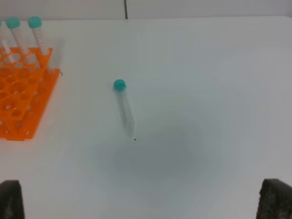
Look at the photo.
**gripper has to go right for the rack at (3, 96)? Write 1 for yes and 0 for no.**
0

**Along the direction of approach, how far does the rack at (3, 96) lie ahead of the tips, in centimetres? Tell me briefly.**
Around 38.3 centimeters to go.

